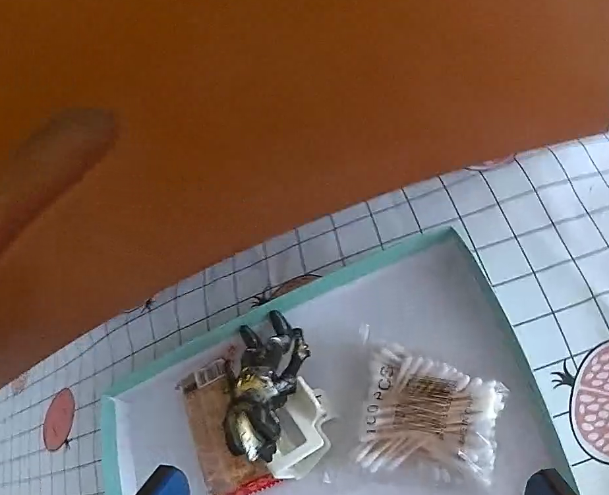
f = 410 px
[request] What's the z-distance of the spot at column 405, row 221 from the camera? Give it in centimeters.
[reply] Roughly 27.8 cm
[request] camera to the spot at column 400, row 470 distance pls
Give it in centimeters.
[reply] Roughly 19.5 cm
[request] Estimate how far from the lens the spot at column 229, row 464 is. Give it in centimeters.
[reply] Roughly 21.9 cm
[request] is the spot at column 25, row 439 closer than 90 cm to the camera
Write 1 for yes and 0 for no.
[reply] 1
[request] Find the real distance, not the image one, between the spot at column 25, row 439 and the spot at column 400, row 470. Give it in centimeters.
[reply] Roughly 44.3 cm
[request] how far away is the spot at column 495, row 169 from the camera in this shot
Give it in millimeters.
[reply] Roughly 268 mm
